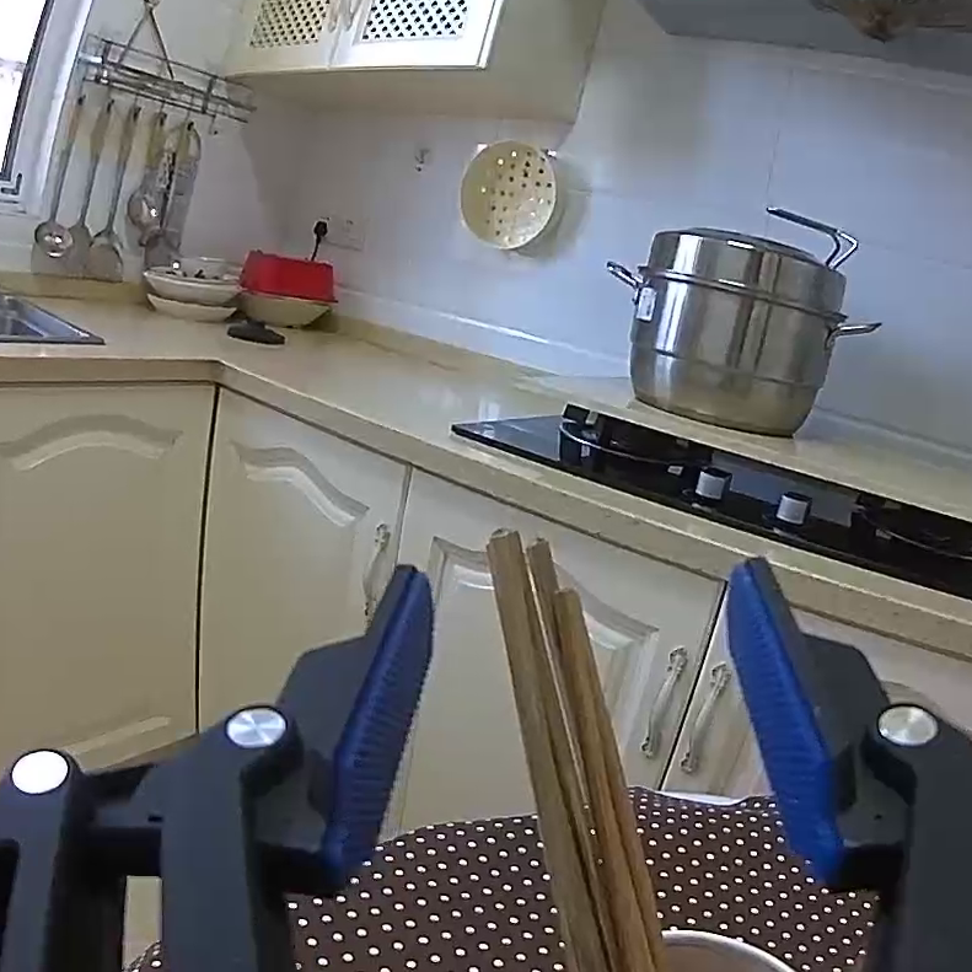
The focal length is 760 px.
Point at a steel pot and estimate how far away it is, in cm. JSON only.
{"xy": [736, 331], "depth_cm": 93.1}
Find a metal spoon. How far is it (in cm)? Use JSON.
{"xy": [53, 236], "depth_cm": 120.2}
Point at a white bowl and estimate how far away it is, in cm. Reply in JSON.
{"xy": [272, 309], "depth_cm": 149.9}
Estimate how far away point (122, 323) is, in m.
1.149
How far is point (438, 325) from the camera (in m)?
1.575
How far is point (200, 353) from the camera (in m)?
1.070
